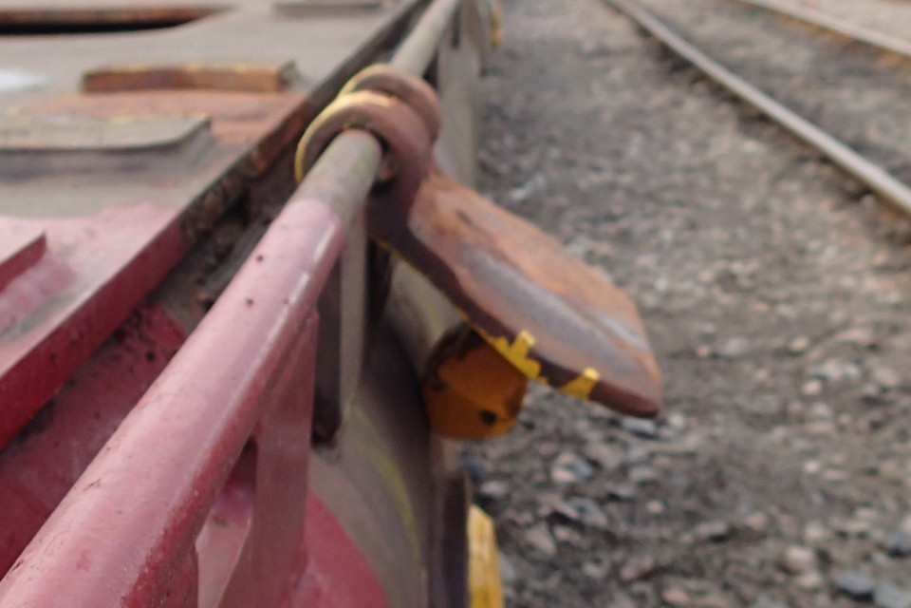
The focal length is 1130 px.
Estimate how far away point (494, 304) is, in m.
0.666
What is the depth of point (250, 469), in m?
0.505
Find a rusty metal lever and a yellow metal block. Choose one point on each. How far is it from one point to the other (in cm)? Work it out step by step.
Rusty metal lever: pixel (527, 295), depth ≈ 69.2 cm
Yellow metal block: pixel (474, 392), depth ≈ 78.3 cm
Gap across the image ≈ 7.3 cm
Depth gap = 78.3 − 69.2 = 9.1 cm
Total distance = √(gap across the image² + depth gap²) = √(7.3² + 9.1²) = 11.7 cm
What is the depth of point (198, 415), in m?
0.419
